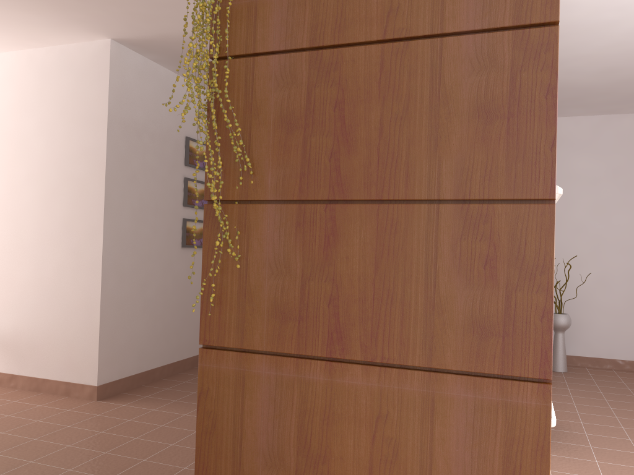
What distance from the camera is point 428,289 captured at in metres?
1.31

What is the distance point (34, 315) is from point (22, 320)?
0.40ft

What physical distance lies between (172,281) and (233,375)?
10.6ft

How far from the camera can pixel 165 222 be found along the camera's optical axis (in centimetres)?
445

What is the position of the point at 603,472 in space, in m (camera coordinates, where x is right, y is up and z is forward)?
(1.44, -1.18, 2.76)

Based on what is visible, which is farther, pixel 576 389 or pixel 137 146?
pixel 576 389

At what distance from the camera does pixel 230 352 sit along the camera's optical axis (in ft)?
4.86

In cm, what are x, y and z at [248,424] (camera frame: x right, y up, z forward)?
(-18, -50, 146)

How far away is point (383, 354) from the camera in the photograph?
4.40 ft

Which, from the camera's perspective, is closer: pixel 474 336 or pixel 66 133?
pixel 474 336

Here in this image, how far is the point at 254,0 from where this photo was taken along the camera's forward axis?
1.49 m

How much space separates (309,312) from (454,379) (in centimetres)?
39

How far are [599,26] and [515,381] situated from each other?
2.97 meters

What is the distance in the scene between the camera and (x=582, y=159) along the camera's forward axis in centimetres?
549

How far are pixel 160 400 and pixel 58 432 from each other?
794mm

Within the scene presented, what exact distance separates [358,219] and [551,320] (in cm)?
50

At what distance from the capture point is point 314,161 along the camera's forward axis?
4.65ft

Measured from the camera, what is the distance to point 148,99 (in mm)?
4204

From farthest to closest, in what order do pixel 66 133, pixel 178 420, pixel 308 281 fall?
pixel 66 133 > pixel 178 420 > pixel 308 281

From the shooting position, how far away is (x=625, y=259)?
5.33 m

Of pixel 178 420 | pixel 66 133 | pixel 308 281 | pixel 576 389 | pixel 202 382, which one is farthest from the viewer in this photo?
pixel 576 389

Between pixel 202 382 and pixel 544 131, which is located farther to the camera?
pixel 202 382

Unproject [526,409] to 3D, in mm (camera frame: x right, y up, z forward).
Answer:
(468, -383, 1225)
